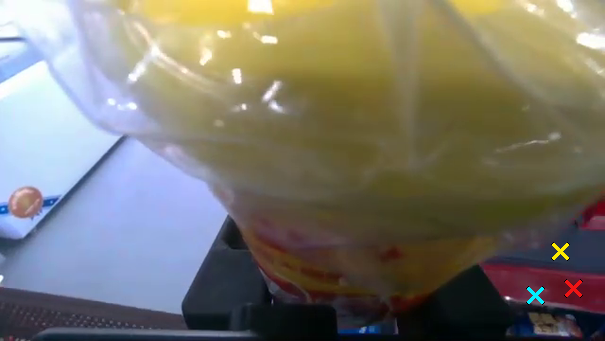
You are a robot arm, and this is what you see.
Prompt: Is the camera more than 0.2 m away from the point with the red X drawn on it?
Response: Yes.

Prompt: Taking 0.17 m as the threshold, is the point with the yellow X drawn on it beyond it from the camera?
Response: Yes.

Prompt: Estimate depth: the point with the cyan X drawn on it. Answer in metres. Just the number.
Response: 0.332

